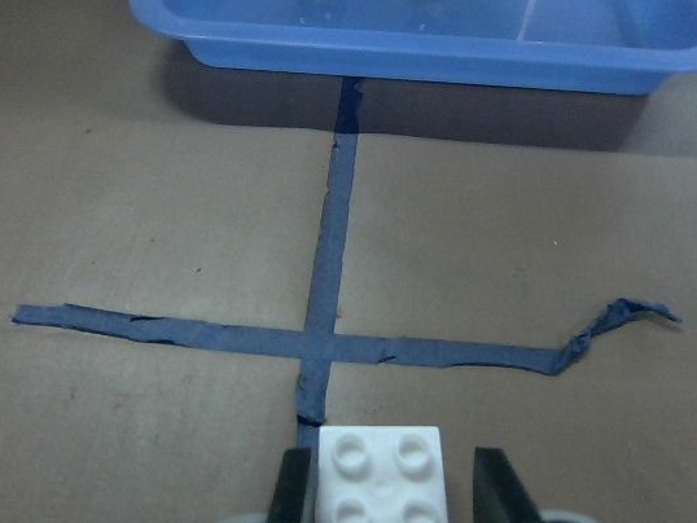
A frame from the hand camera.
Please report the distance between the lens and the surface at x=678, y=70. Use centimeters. 23.7 cm
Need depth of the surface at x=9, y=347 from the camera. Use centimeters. 19.7 cm
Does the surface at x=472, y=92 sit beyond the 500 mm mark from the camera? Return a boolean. false
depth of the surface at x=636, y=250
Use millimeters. 223 mm
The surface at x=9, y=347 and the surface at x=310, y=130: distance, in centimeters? 14.3 cm
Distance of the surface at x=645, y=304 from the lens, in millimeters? 208 mm
